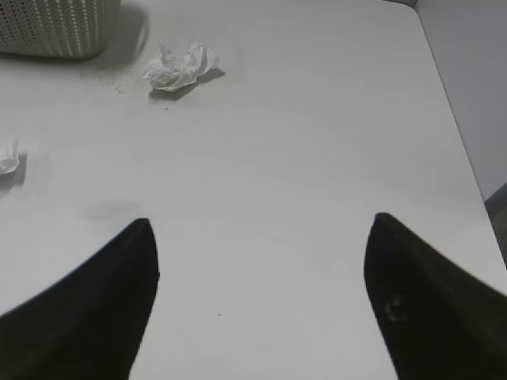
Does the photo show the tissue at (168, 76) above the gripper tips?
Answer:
yes
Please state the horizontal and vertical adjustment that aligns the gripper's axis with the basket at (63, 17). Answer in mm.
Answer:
198 millimeters to the left, 36 millimeters up
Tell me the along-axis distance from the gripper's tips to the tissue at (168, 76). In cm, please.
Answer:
approx. 35.3 centimeters
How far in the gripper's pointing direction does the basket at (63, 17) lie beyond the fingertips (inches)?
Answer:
approx. 13.9 inches
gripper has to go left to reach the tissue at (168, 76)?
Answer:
yes
